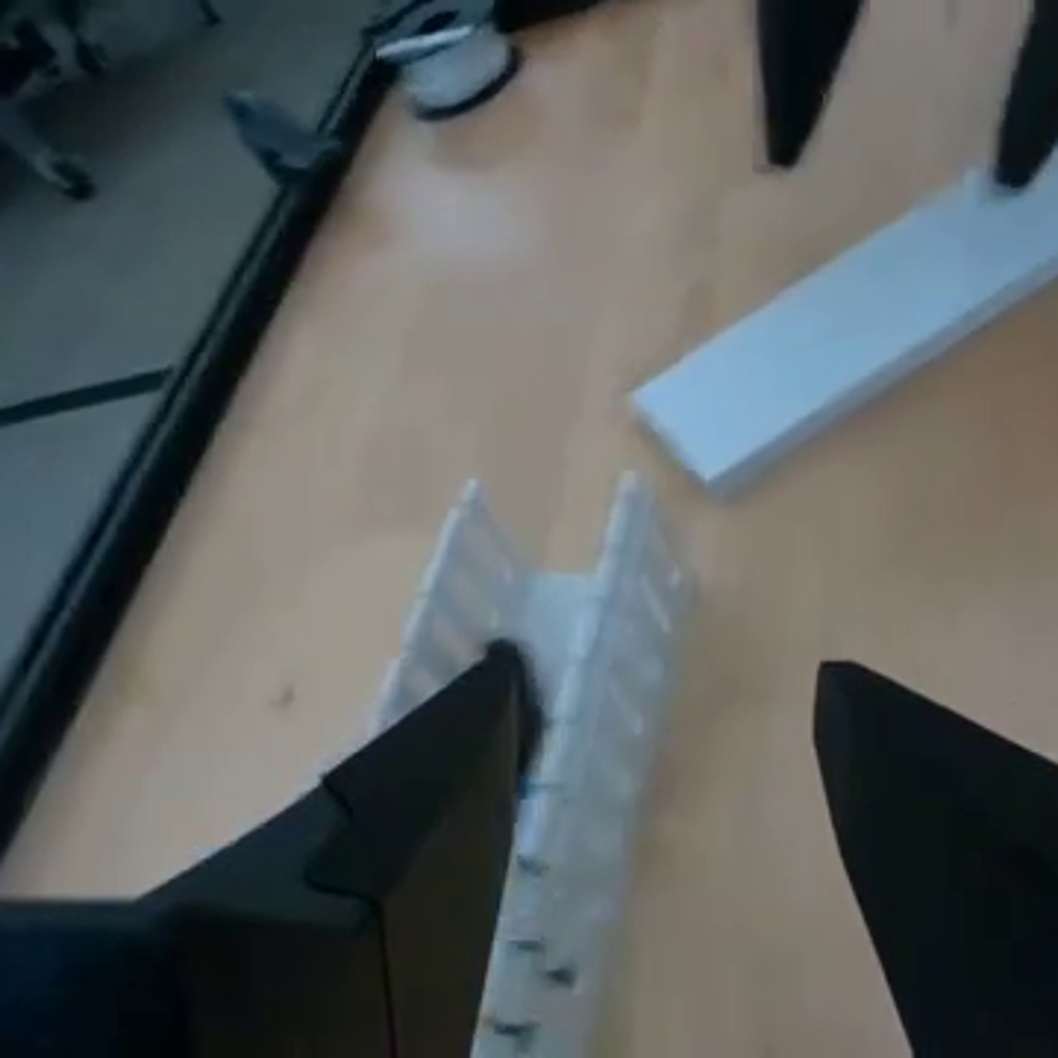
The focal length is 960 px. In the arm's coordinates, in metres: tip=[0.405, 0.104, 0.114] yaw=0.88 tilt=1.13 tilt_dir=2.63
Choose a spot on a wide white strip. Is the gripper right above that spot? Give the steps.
Wide white strip: pixel (936, 274)
Spot straight below the gripper: (847, 989)
Offset right in the image: about 0.065 m
Offset up in the image: about 0.193 m
Image right, in the arm's axes = (cos(yaw), sin(yaw)) = (cos(0.88), sin(0.88)) = (0.637, 0.771)
Image up, in the arm's axes = (-sin(yaw), cos(yaw)) = (-0.771, 0.637)
Move = offset right * image right + offset up * image up = 0.065 * (0.637, 0.771) + 0.193 * (-0.771, 0.637) = (-0.107, 0.173) m
New position = tip + move = (0.405, 0.104) + (-0.107, 0.173) = (0.298, 0.277) m
Distance to move = sqrt((-0.107)^2 + 0.173^2) = 0.203 m
Lined up (within 0.02 m)? 0.203 >= 0.02, so no
